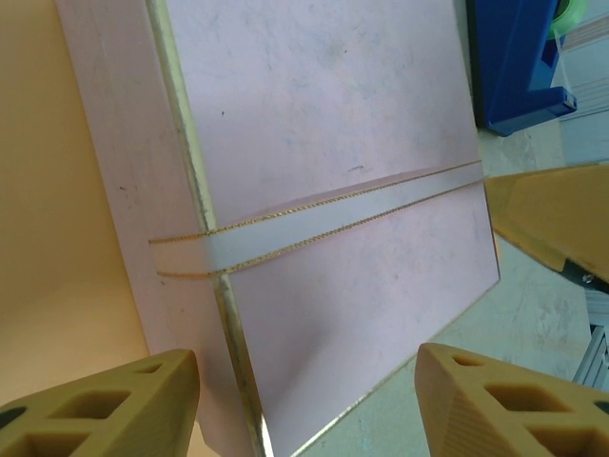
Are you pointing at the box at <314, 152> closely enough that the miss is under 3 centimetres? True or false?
false

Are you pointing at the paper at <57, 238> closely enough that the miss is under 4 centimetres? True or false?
false

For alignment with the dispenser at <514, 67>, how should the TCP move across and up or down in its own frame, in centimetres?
right by 18.1 centimetres, up by 5.6 centimetres

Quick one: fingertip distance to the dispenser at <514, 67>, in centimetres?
33.5 centimetres

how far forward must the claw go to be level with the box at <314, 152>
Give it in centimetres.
3.1 centimetres

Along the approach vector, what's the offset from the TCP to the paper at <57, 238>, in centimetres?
3.6 centimetres

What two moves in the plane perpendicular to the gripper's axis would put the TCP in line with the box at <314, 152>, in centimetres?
right by 0.3 centimetres, up by 4.5 centimetres

